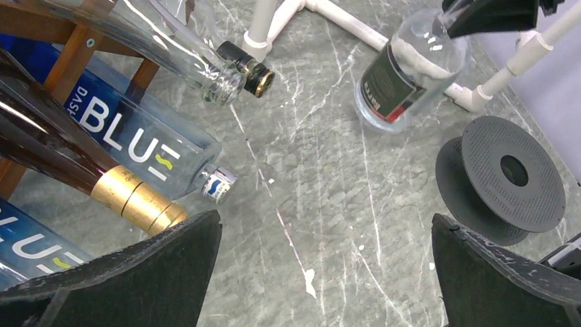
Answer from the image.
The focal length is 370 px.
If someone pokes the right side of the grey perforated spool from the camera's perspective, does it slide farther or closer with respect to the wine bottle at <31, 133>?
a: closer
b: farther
a
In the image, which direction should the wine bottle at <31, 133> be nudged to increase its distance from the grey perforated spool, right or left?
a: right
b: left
b
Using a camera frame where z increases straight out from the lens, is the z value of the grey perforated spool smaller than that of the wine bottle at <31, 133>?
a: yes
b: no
b
